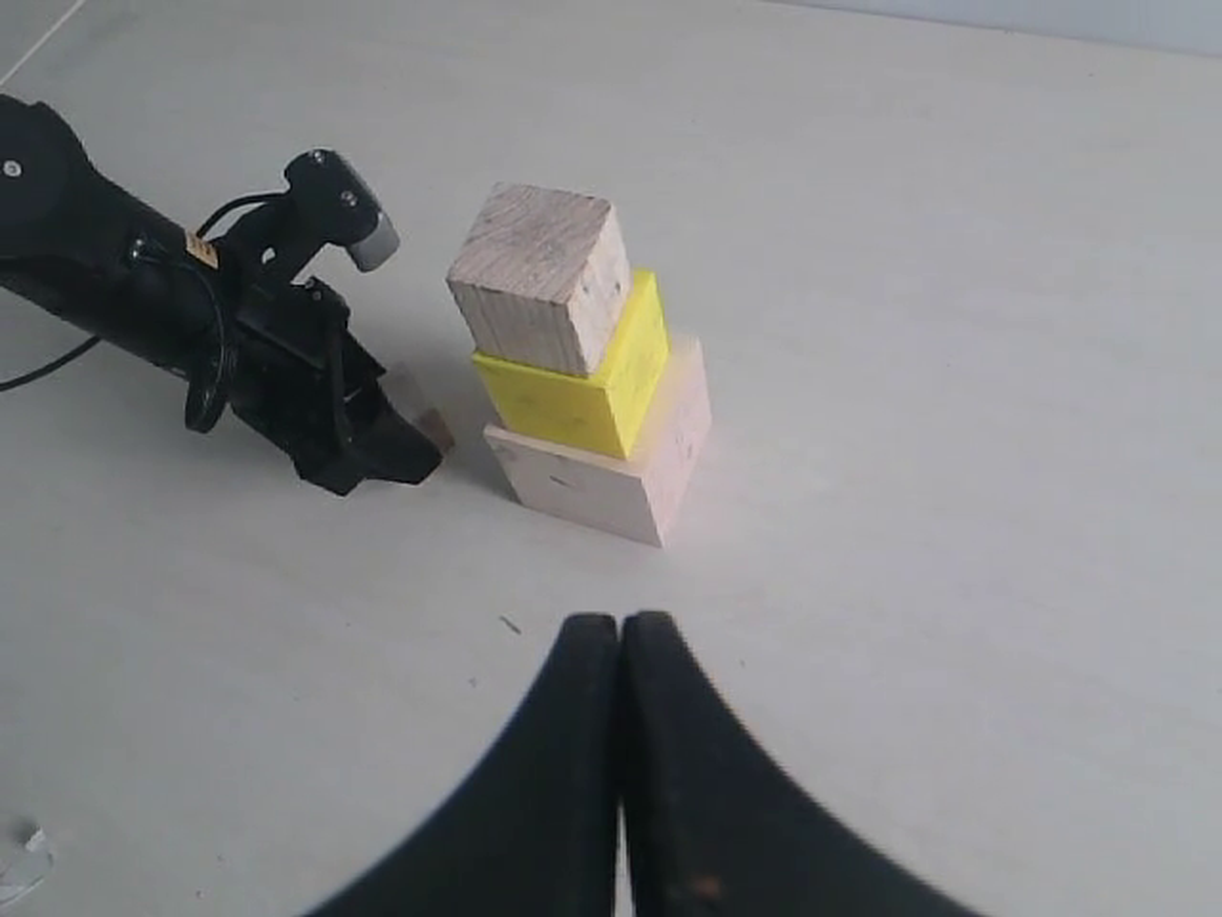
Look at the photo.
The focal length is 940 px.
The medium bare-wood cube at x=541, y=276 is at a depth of 33 centimeters.
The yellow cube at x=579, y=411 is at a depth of 39 centimeters.
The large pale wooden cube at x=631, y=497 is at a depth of 43 centimeters.
